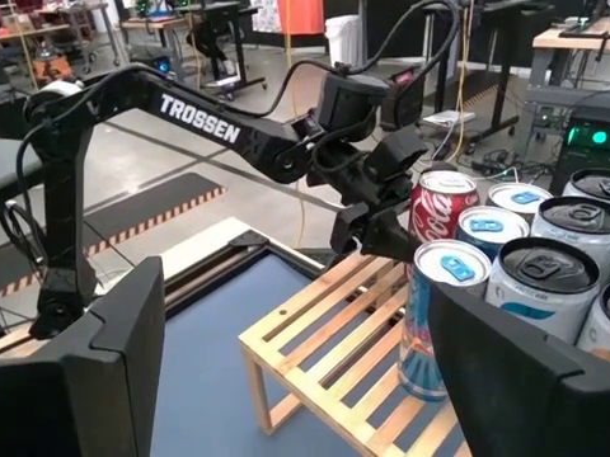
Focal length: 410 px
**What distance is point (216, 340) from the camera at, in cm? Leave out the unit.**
65.3

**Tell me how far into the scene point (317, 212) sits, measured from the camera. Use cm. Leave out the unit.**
260.0

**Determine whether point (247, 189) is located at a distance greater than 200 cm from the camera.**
yes

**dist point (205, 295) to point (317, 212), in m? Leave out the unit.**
1.888

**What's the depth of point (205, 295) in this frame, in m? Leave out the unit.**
0.743

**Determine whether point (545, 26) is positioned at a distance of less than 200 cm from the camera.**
no

